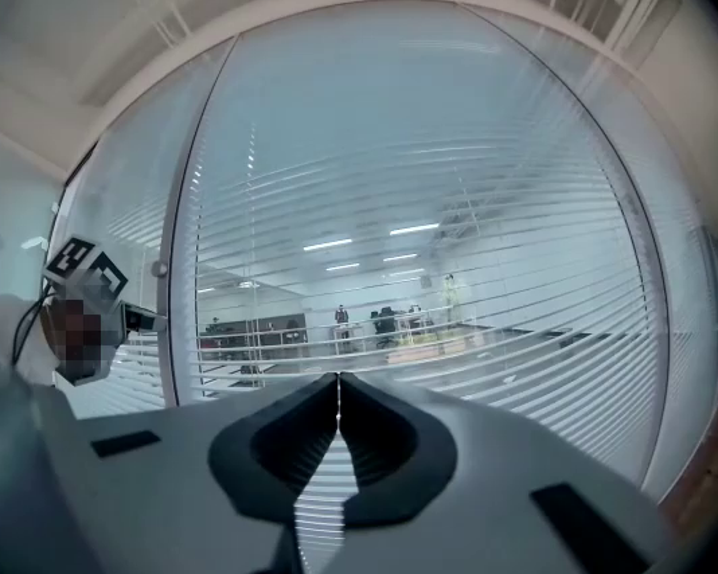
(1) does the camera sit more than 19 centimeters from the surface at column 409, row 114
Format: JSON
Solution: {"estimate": true}
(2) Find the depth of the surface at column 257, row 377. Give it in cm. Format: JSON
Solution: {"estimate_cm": 27.4}
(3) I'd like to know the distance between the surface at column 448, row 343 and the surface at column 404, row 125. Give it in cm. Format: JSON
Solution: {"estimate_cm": 36.9}
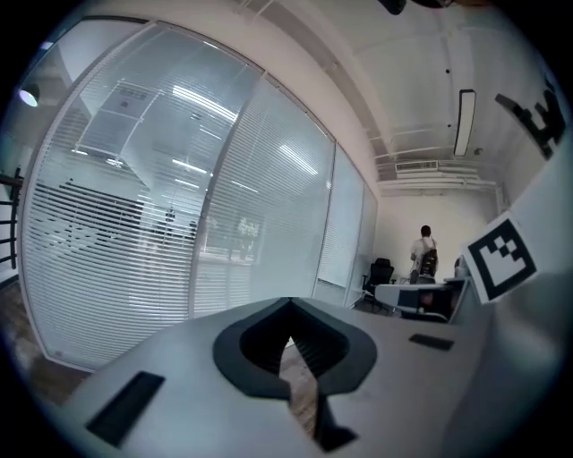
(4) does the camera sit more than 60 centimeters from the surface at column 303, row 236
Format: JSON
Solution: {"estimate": true}
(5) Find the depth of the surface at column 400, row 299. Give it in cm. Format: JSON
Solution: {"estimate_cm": 14.4}
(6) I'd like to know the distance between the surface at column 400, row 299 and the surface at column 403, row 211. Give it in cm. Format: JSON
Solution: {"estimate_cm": 374.6}
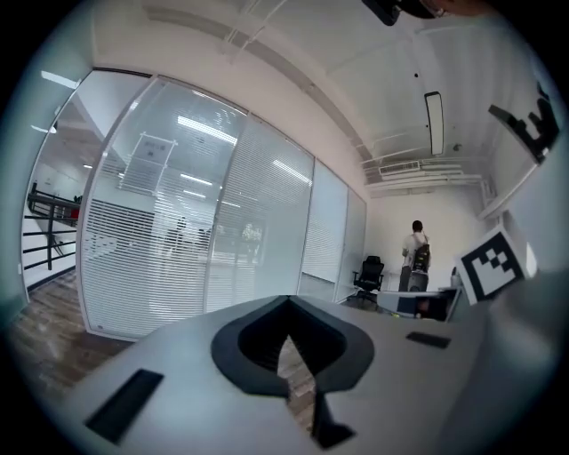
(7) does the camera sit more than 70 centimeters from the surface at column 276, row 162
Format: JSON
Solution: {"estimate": true}
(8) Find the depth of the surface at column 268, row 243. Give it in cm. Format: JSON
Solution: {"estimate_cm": 145.5}
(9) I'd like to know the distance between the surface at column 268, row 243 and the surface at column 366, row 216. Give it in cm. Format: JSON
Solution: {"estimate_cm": 299.9}
